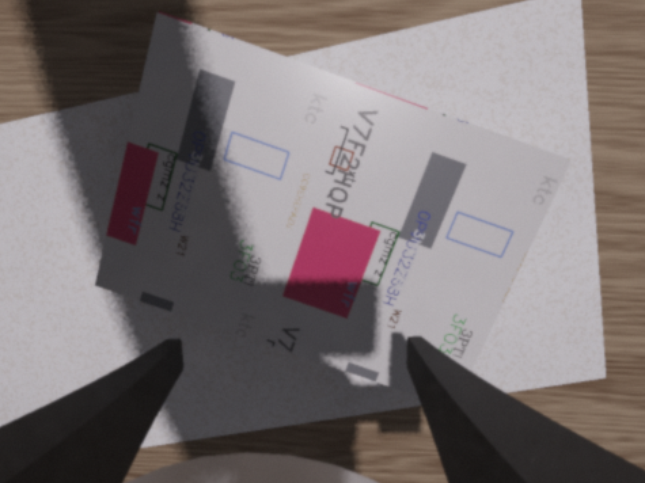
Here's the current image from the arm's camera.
[INFO] the book at pixel [317, 208] z-depth: 6.9 inches.
[INFO] viewer distance to pixel [561, 69]: 7.3 inches.
[INFO] pixel [416, 429] or pixel [137, 88] farther away: Pixel [416, 429].
[INFO] camera-to-pixel [371, 278] distance: 7.1 inches.
